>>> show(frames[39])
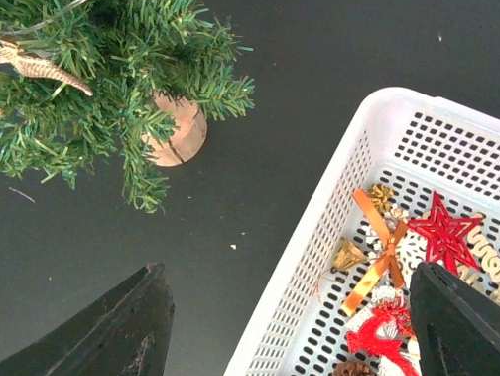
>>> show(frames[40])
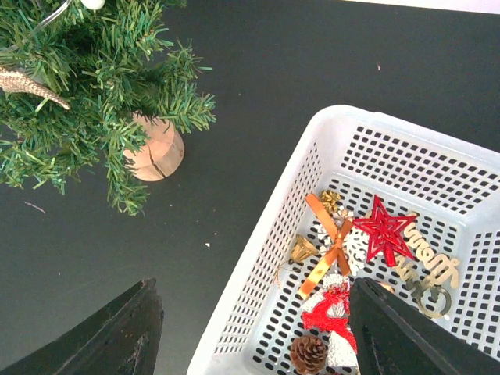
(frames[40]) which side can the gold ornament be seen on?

Right

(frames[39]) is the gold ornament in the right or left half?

Right

